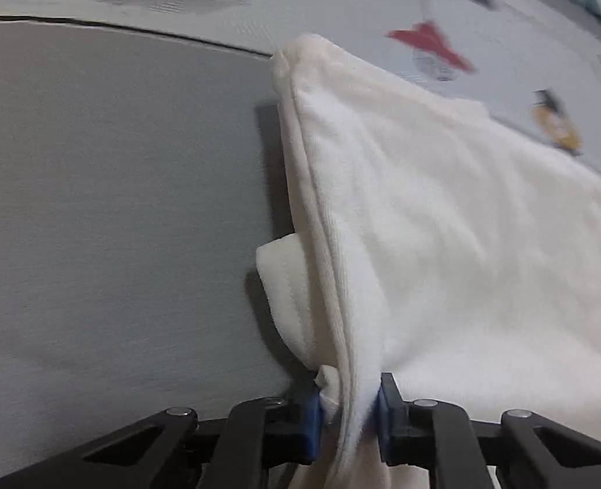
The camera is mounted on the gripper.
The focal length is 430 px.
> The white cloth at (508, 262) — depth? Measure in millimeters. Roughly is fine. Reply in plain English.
It's roughly 201 mm from the lens.
